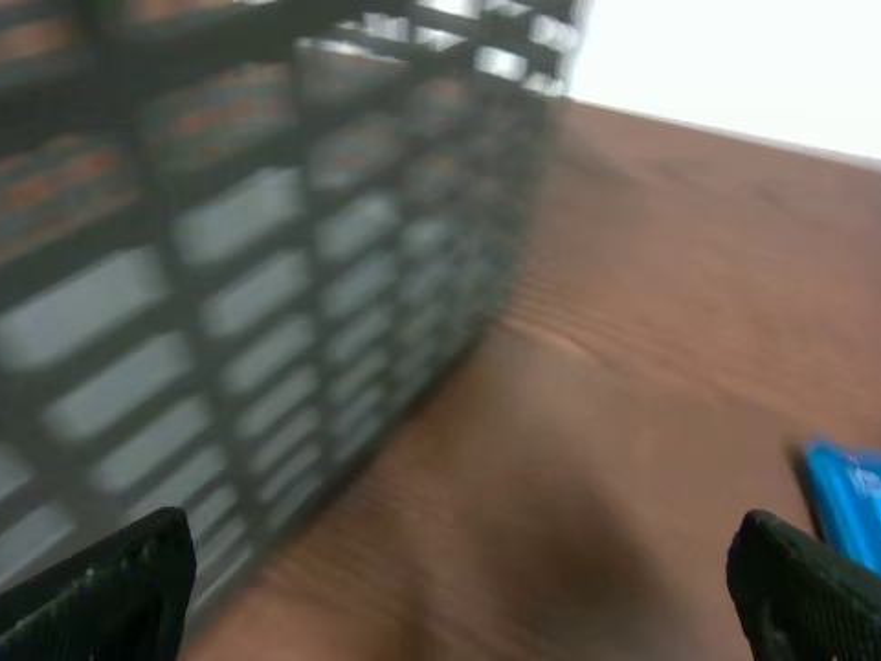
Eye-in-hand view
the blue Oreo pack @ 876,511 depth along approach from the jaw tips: 12.7 cm
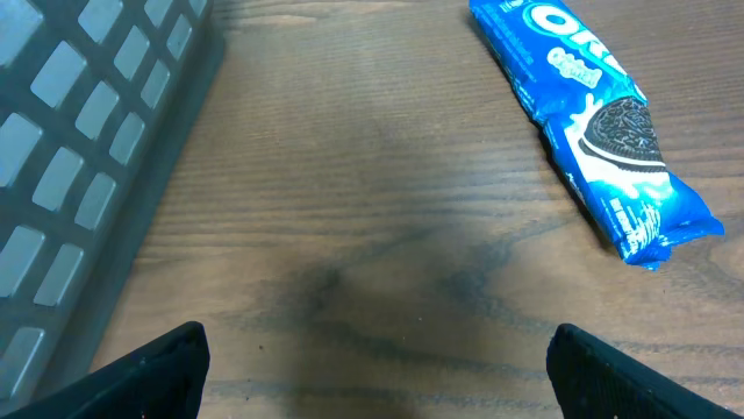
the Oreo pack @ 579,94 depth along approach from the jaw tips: 13.3 cm
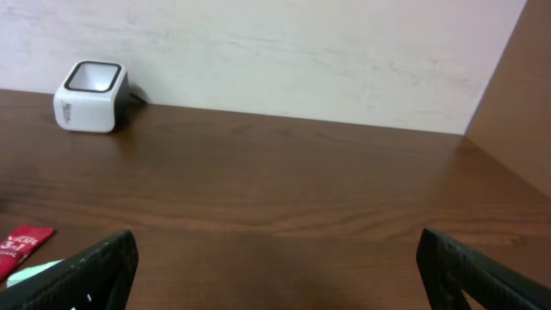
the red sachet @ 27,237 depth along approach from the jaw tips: 13.7 cm
